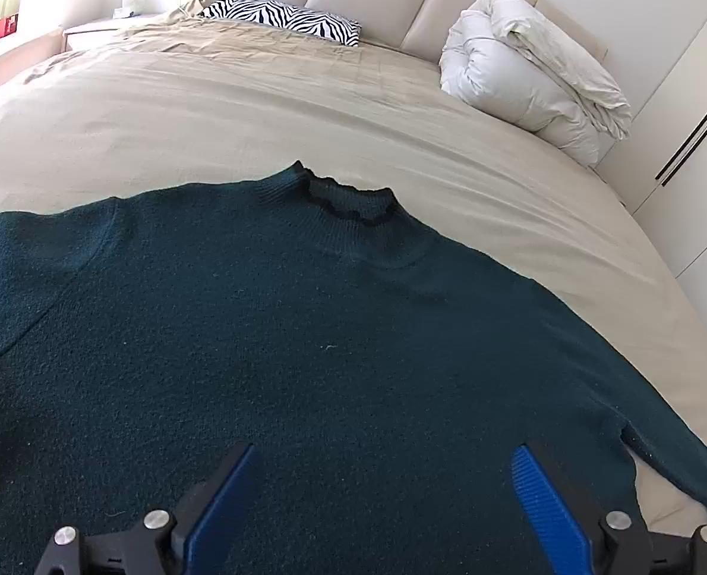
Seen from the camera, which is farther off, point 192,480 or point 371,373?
point 371,373
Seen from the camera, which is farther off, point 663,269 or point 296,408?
point 663,269
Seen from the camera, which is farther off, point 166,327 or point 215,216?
point 215,216
